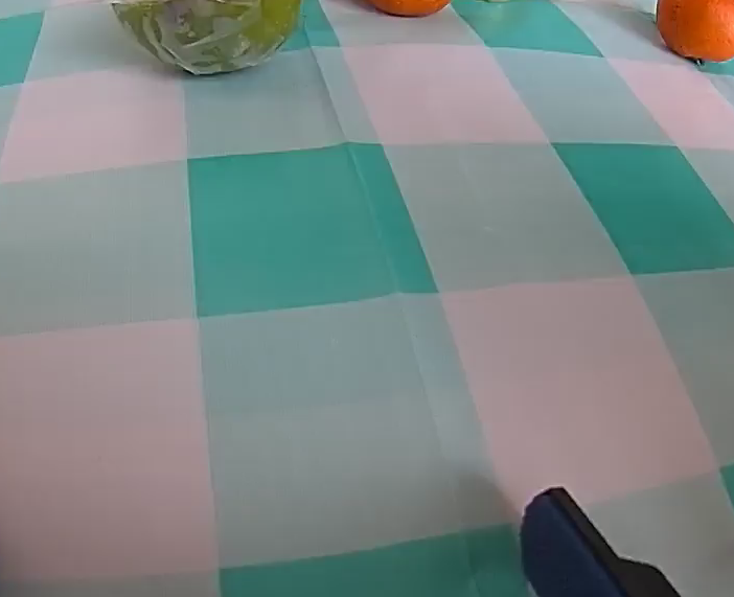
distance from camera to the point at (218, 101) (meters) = 0.197
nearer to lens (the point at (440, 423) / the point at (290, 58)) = point at (440, 423)
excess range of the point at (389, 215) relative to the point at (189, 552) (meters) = 0.064
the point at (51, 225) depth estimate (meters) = 0.155
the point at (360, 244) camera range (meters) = 0.166
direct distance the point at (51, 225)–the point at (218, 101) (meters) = 0.071
